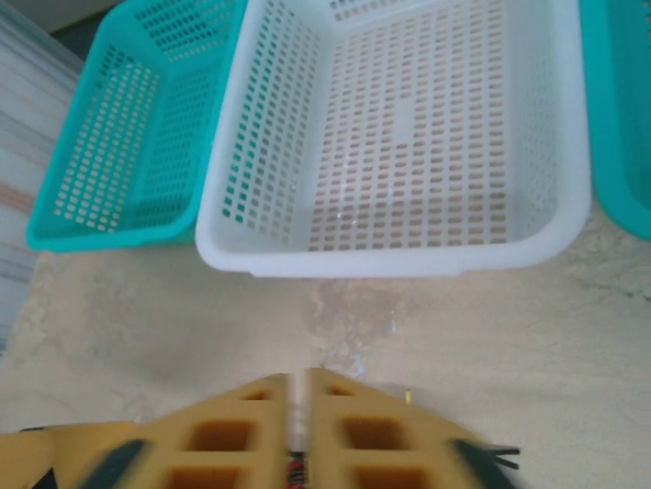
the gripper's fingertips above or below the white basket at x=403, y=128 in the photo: below
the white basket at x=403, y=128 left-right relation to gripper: right
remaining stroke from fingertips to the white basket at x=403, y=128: 33.6cm
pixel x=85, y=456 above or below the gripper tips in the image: below
